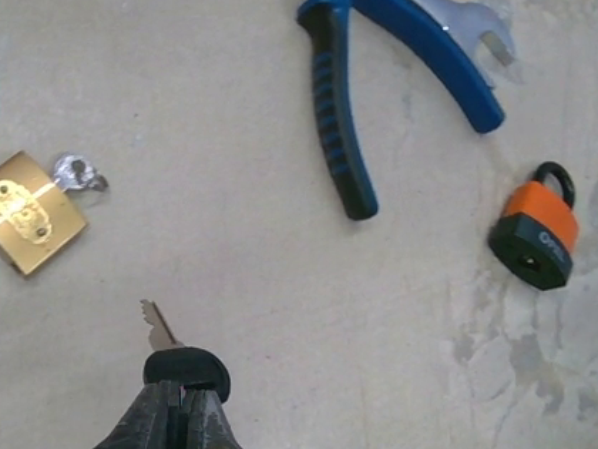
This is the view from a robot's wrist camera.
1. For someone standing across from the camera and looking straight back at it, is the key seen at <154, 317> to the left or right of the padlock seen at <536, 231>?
right
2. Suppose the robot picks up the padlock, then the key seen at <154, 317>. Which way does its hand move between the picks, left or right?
left
